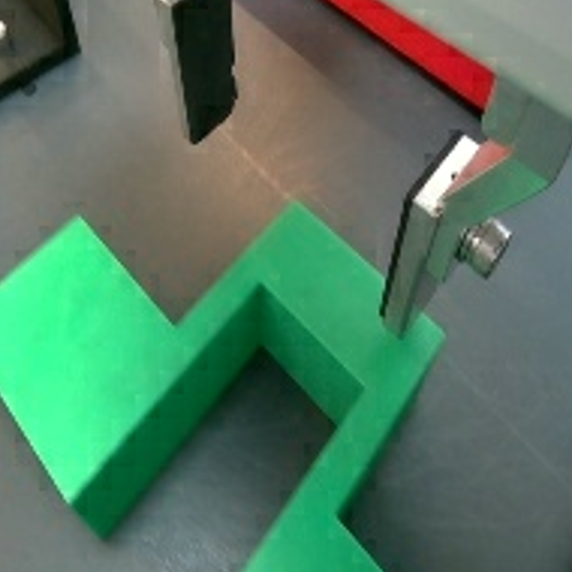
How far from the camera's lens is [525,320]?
0.182m

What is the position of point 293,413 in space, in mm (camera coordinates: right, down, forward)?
(3, 33, 161)

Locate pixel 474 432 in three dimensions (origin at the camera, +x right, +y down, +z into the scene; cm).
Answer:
(6.4, 3.8, 16.1)

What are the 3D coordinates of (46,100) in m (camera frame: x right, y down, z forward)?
(-0.118, -0.069, 0.228)

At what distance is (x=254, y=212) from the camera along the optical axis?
20.1 cm

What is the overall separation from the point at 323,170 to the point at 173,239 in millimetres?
71

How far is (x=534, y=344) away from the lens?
0.178 m

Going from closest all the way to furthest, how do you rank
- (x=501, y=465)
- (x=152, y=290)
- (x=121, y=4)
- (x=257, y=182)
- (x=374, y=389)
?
(x=374, y=389) < (x=501, y=465) < (x=152, y=290) < (x=257, y=182) < (x=121, y=4)

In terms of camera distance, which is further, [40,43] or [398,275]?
[40,43]

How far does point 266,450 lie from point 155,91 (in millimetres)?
150

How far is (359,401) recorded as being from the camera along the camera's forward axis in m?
0.132

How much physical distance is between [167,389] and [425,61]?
18.5 centimetres

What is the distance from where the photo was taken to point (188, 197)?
0.203m

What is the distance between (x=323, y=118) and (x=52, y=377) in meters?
0.152

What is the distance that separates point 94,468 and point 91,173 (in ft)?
0.394

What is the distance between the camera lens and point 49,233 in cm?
19.2

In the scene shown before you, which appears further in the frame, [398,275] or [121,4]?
[121,4]

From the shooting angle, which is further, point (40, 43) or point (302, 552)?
point (40, 43)

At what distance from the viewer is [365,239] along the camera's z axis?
197 mm

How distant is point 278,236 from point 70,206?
100mm

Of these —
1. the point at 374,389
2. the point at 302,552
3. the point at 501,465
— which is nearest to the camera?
the point at 302,552

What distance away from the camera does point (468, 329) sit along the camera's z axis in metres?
0.179

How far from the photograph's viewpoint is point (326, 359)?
142 millimetres
